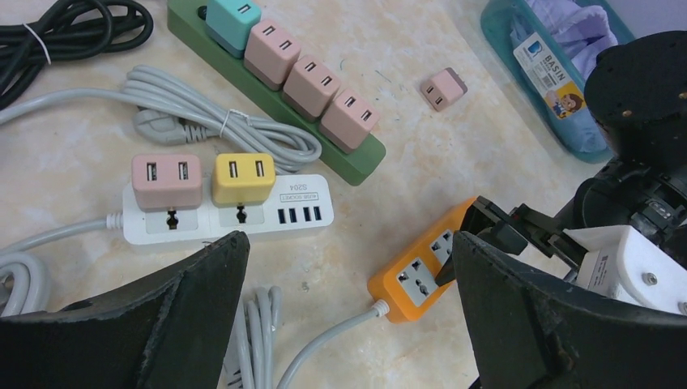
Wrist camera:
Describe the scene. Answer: A pale, marbled surface holds a white power strip, an orange socket strip and a green strip, with pink, yellow and teal blocks on some of them. Coiled grey and black cables lie around them, and a blue basket with light purple cloth sits at the top right. Black gripper jaws frame the bottom, and another robot arm reaches in from the right.
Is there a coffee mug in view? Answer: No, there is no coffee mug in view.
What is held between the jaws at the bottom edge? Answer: Nothing, they look open and empty.
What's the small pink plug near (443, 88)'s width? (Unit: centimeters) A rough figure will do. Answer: around 5 cm
